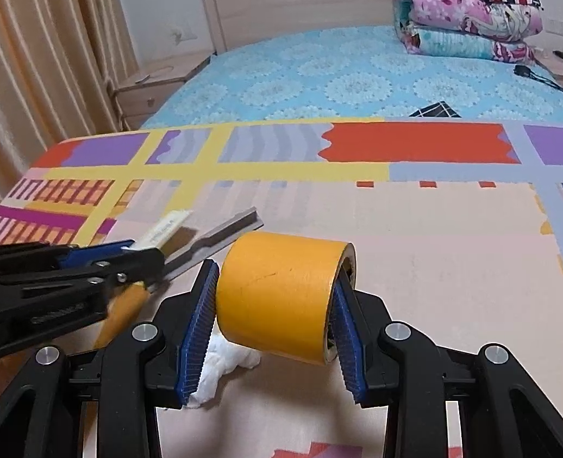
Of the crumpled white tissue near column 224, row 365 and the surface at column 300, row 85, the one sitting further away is the surface at column 300, row 85.
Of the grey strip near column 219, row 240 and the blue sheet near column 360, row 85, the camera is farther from the blue sheet.
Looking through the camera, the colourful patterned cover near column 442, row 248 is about 0.201 m away.
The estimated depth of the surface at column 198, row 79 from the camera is 1.351 m.
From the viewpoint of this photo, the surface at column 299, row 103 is 0.951 m away.
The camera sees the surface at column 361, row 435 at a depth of 0.138 m.
